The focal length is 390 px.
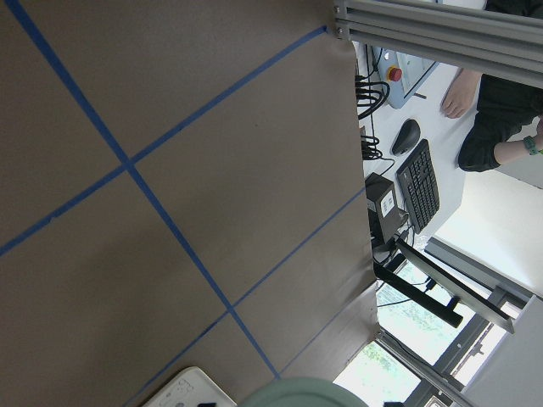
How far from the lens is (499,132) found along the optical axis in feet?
4.565

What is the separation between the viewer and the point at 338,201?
0.839 m

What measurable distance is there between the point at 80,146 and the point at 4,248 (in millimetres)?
138

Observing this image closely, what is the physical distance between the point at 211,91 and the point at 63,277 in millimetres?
300

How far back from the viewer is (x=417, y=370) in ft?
4.374

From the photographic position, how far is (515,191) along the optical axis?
7.311 ft

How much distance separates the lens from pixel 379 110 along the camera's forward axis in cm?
96.6

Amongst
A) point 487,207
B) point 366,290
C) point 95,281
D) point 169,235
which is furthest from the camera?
point 487,207

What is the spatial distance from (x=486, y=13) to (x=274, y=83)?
273 millimetres

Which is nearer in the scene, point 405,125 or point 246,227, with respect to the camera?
point 246,227

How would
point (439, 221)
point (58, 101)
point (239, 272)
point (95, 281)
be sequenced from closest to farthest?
1. point (58, 101)
2. point (95, 281)
3. point (239, 272)
4. point (439, 221)

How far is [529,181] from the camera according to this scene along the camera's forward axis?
2112 mm

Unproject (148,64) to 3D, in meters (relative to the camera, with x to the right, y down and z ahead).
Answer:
(-0.137, -0.157, 0.436)

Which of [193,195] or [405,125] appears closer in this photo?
[193,195]

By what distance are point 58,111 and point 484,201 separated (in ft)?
8.457

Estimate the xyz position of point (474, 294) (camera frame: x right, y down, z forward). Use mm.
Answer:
(490, 216, 948)

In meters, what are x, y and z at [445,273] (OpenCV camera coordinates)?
(0.442, 0.174, 0.998)

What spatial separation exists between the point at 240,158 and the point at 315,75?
0.176m

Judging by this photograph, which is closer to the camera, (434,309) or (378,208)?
(378,208)

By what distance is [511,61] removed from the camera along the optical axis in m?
0.426

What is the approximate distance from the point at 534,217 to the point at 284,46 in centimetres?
227.3

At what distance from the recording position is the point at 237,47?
501mm

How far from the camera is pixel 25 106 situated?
14.88 inches
